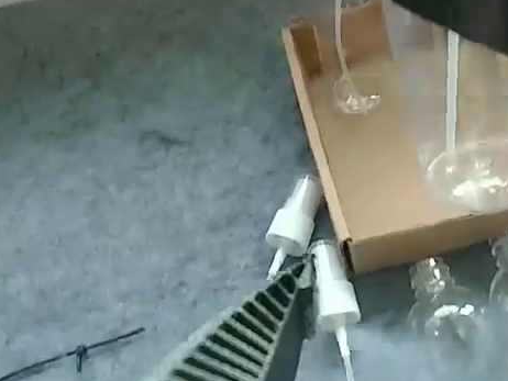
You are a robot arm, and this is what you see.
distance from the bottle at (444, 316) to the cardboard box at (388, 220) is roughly 69mm
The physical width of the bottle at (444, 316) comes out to 49mm.
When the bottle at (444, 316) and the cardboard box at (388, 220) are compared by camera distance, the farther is the cardboard box.
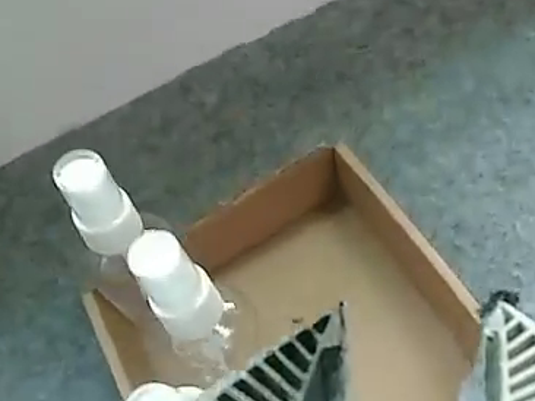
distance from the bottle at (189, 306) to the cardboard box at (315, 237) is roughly 152mm
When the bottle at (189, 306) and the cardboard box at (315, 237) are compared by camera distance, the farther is the cardboard box.
